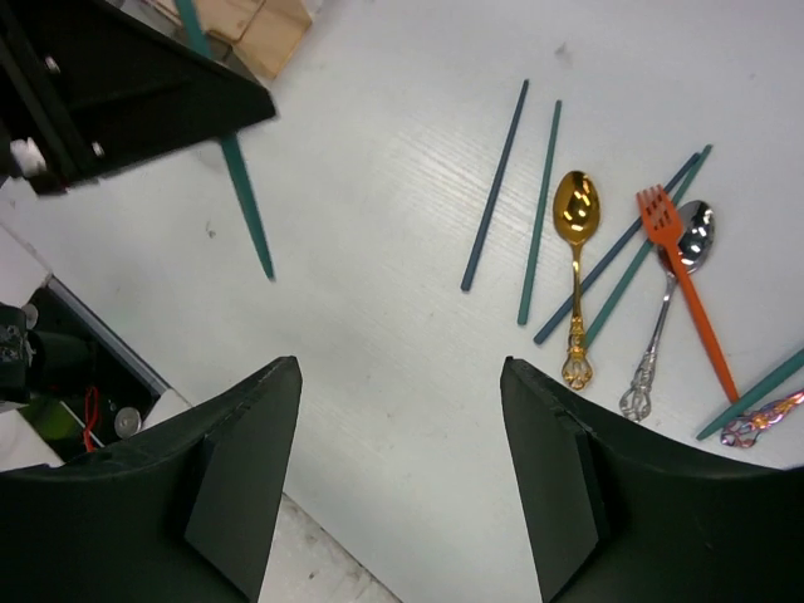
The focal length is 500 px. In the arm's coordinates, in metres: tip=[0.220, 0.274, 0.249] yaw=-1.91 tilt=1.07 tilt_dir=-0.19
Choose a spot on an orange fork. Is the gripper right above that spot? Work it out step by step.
Orange fork: pixel (679, 269)
Where the gripper would land: (486, 385)
Offset right in the picture ≈ 0.140 m
Offset up in the picture ≈ 0.080 m
Picture right, in the arm's axes = (cos(yaw), sin(yaw)) = (cos(-1.91), sin(-1.91)) = (-0.333, -0.943)
Picture up, in the arm's axes = (-sin(yaw), cos(yaw)) = (0.943, -0.333)
Move = offset right * picture right + offset up * picture up = 0.140 * (-0.333, -0.943) + 0.080 * (0.943, -0.333) = (0.029, -0.159) m
Goal = tip + move = (0.220, 0.274) + (0.029, -0.159) = (0.249, 0.115) m
Length of the move = sqrt(0.029^2 + (-0.159)^2) = 0.162 m
Lined up (within 0.02 m)? 0.162 >= 0.02, so no
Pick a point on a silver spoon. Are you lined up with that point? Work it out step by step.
Silver spoon: pixel (638, 393)
Where the gripper would land: (486, 385)
Offset right in the picture ≈ 0.109 m
Offset up in the picture ≈ -0.007 m
Picture right, in the arm's axes = (cos(yaw), sin(yaw)) = (cos(-1.91), sin(-1.91)) = (-0.333, -0.943)
Picture up, in the arm's axes = (-sin(yaw), cos(yaw)) = (0.943, -0.333)
Move = offset right * picture right + offset up * picture up = 0.109 * (-0.333, -0.943) + (-0.007) * (0.943, -0.333) = (-0.043, -0.100) m
Goal = tip + move = (0.220, 0.274) + (-0.043, -0.100) = (0.177, 0.174) m
Length of the move = sqrt((-0.043)^2 + (-0.100)^2) = 0.109 m
Lined up (within 0.02 m)? 0.109 >= 0.02, so no
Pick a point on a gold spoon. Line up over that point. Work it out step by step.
Gold spoon: pixel (577, 240)
Where the gripper would land: (486, 385)
Offset right in the picture ≈ 0.073 m
Offset up in the picture ≈ 0.108 m
Picture right, in the arm's axes = (cos(yaw), sin(yaw)) = (cos(-1.91), sin(-1.91)) = (-0.333, -0.943)
Picture up, in the arm's axes = (-sin(yaw), cos(yaw)) = (0.943, -0.333)
Move = offset right * picture right + offset up * picture up = 0.073 * (-0.333, -0.943) + 0.108 * (0.943, -0.333) = (0.078, -0.105) m
Goal = tip + move = (0.220, 0.274) + (0.078, -0.105) = (0.298, 0.169) m
Length of the move = sqrt(0.078^2 + (-0.105)^2) = 0.131 m
Lined up before moving (within 0.02 m)? 0.131 >= 0.02, so no
